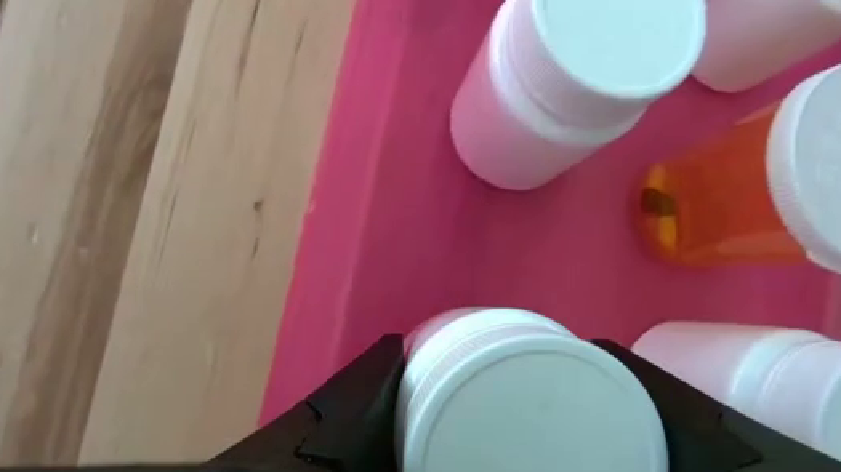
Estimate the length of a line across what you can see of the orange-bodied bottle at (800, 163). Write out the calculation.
True size ≈ 3.8 cm
Edge pixels: (800, 85), (800, 261)
Size in pixels = 261 − 85 = 176 px
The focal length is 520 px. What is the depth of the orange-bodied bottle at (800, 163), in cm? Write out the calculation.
Depth = focal length × true size ÷ size in pixels = 520 × 3.8 ÷ 176 = 11.2 cm
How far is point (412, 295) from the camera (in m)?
0.157
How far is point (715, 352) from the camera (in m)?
0.130
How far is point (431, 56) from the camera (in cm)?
16.2
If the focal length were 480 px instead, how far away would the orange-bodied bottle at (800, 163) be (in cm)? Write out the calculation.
Depth = focal length × true size ÷ size in pixels = 480 × 3.8 ÷ 176 = 10.4 cm
